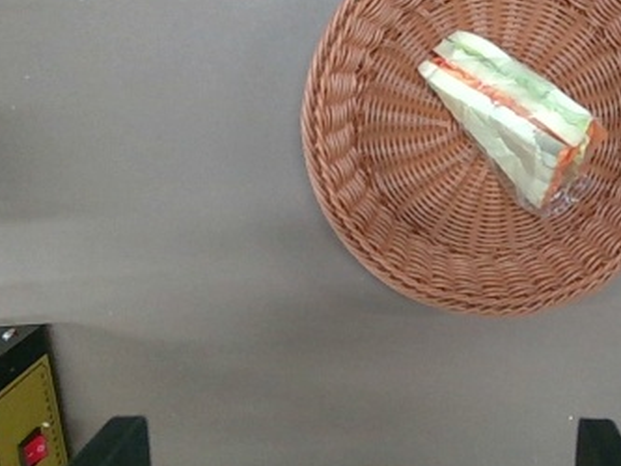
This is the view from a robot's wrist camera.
I want to know how far pixel (496, 6) is from the camera. Measure in centimetres.
=> 54.0cm.
Is the gap between the camera and pixel (534, 368) smaller than 30cm? Answer yes or no.
=> No.
Less than 30cm from the camera: is that where pixel (288, 330) is? Answer yes or no.
=> No.
Tell me how far into the scene pixel (204, 21) sits, measured from the camera. Measure in centimetres.
=> 58.2cm.
Let me know the depth of pixel (420, 453). Measure in centimetres.
=> 64.7cm.
What depth would a depth sensor at the camera report for pixel (427, 64)? Measure in centimetres.
=> 53.6cm.
Range to pixel (472, 168)? Measure in centimetres.
=> 57.2cm.
